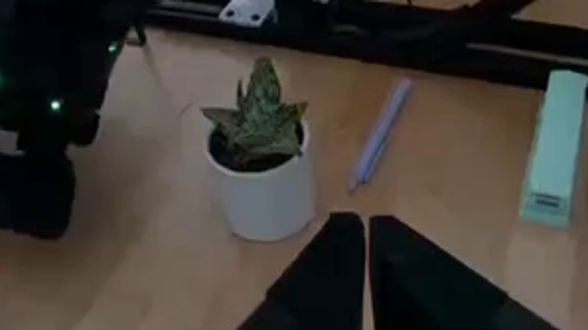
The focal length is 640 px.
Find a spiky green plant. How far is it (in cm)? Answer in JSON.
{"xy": [261, 127], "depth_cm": 43.3}
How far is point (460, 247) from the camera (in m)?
0.449
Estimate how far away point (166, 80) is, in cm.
64.1
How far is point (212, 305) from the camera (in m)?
0.440
